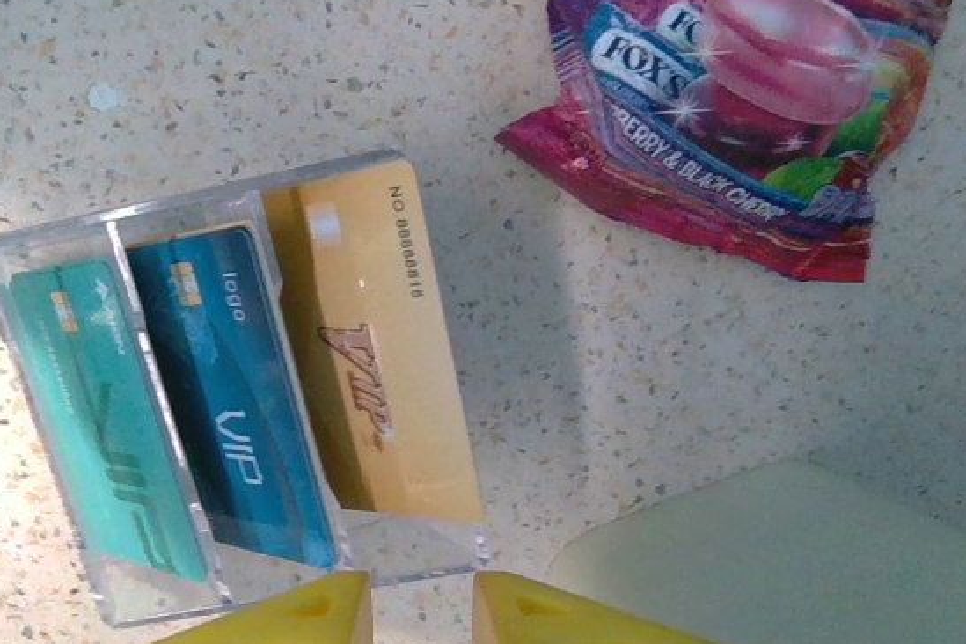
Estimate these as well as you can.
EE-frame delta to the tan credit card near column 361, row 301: Left: 14mm; up: 11mm; forward: 80mm
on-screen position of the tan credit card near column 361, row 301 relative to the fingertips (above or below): Above
